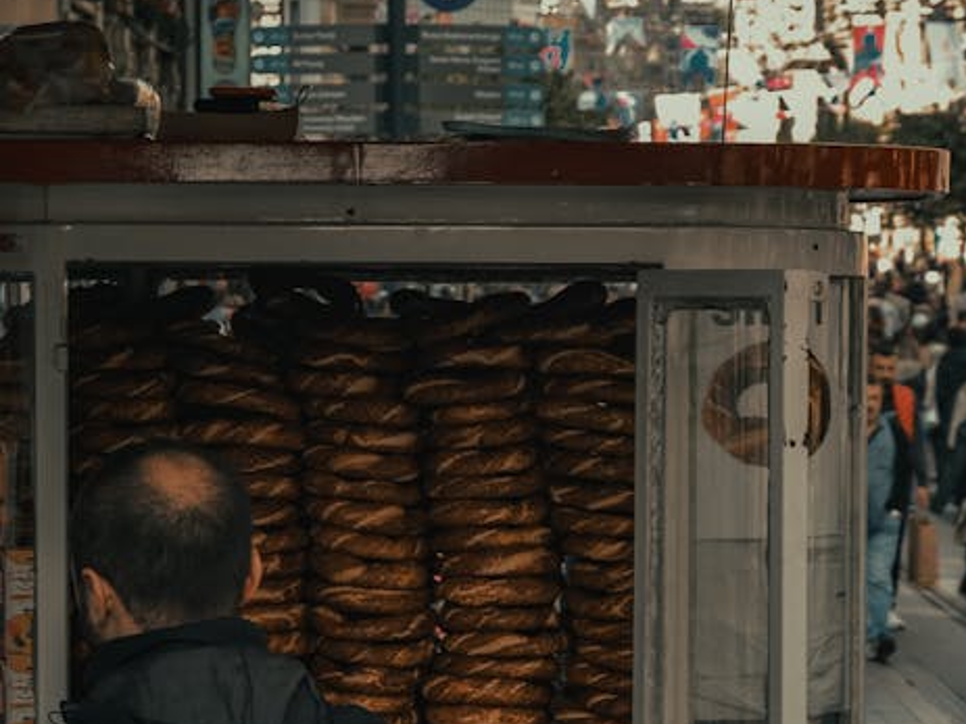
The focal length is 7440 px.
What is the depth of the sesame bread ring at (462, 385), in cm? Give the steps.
Edge pixels: (411, 387), (527, 394)
Actual size ≈ 16.2 cm
Size in pixels = sqrt((527 - 411)^2 + (394 - 387)^2) = 116 px
Depth = focal length * actual size / size in pixels = 7440 * 16.2 / 116 = 1039.0 cm
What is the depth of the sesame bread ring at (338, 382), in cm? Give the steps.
Edge pixels: (294, 385), (394, 387)
Actual size ≈ 14.0 cm
Size in pixels = sqrt((394 - 294)^2 + (387 - 385)^2) = 100 px
Depth = focal length * actual size / size in pixels = 7440 * 14.0 / 100 = 1041.6 cm
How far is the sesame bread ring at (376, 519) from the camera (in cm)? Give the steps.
Edge pixels: (317, 516), (422, 522)
Actual size ≈ 14.7 cm
Size in pixels = sqrt((422 - 317)^2 + (522 - 516)^2) = 105 px
Depth = focal length * actual size / size in pixels = 7440 * 14.7 / 105 = 1041.6 cm
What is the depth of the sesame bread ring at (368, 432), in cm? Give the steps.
Edge pixels: (307, 427), (417, 432)
Actual size ≈ 15.2 cm
Size in pixels = sqrt((417 - 307)^2 + (432 - 427)^2) = 110 px
Depth = focal length * actual size / size in pixels = 7440 * 15.2 / 110 = 1028.1 cm
